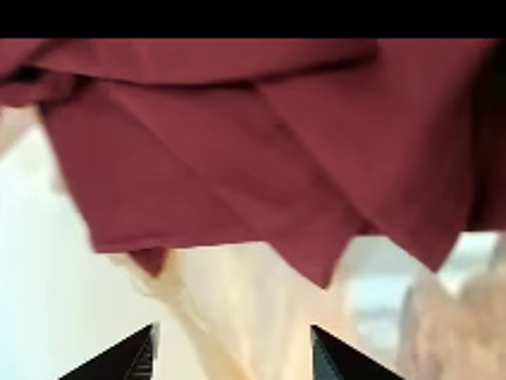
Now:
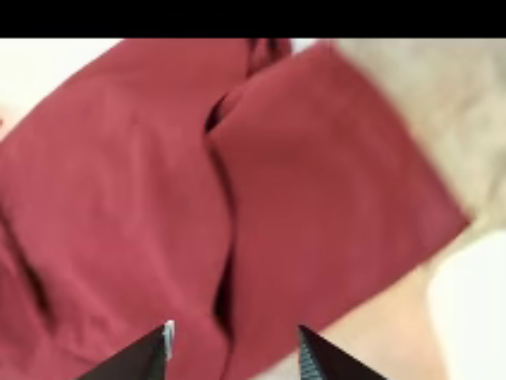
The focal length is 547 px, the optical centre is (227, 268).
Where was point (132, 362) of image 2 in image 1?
on the gripper
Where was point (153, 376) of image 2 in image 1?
on the gripper
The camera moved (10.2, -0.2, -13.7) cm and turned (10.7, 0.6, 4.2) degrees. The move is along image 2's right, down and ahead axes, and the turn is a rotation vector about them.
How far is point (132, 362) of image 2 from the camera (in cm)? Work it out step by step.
Same point in image 1: it moves with the camera, so can't triangulate
Depth by eye ~ 16.1 cm
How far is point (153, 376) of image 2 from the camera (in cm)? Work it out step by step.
Same point in image 1: it moves with the camera, so can't triangulate
Depth by eye ~ 17.9 cm
